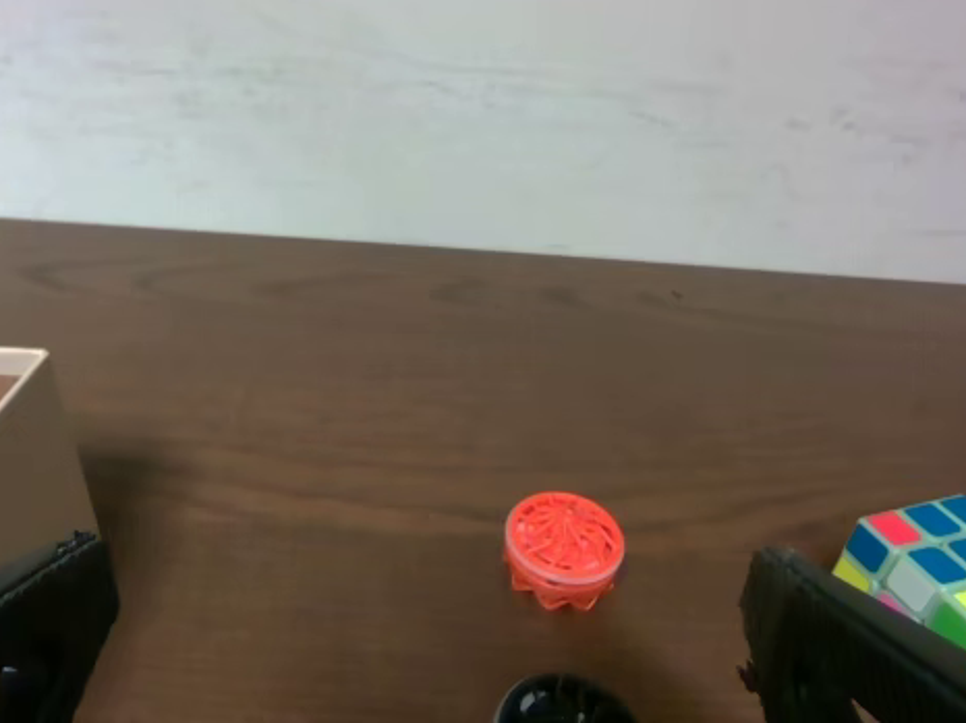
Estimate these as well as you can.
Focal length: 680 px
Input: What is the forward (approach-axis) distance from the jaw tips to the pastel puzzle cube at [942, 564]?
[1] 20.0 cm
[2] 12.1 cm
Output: 2
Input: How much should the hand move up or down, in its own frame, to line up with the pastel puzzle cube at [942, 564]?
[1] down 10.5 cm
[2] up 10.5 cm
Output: 1
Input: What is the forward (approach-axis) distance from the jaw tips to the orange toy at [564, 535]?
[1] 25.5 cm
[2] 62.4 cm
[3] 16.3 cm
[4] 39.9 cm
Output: 3
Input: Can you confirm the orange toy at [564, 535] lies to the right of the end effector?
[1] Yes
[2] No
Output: 1
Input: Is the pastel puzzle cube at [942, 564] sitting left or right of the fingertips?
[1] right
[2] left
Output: 1
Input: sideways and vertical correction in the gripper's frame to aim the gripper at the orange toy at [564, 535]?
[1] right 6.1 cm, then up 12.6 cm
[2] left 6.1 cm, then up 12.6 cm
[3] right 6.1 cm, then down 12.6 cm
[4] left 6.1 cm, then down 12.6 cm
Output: 3
